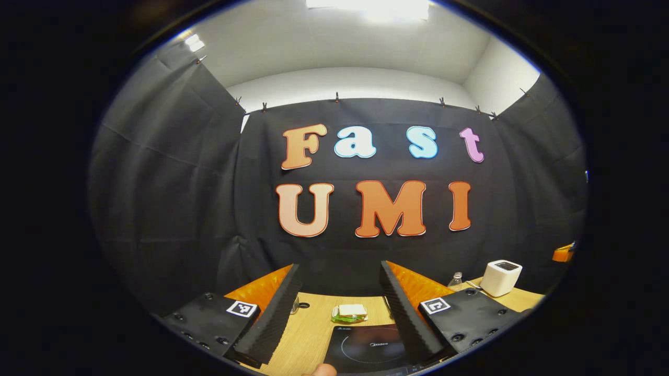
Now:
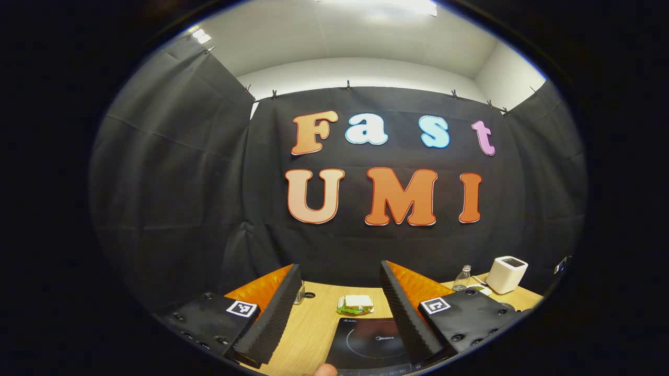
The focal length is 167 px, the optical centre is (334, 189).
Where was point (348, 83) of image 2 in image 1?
[337, 95]
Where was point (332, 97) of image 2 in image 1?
[321, 110]
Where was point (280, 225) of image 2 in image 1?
[272, 239]
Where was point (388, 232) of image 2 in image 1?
[378, 243]
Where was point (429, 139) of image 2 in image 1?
[417, 149]
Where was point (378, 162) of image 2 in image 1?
[367, 175]
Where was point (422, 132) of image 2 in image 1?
[410, 143]
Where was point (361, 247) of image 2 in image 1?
[353, 259]
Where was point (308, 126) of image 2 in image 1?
[298, 140]
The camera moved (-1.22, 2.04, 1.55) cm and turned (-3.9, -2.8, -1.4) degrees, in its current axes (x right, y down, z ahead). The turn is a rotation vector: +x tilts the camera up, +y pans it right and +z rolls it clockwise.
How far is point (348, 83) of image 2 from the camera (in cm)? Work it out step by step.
In image 1: (337, 95)
Lens distortion: too large to triangulate
Estimated depth ≈ 97.8 cm
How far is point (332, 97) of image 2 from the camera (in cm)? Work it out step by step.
In image 1: (321, 110)
Lens distortion: too large to triangulate
Estimated depth ≈ 96.3 cm
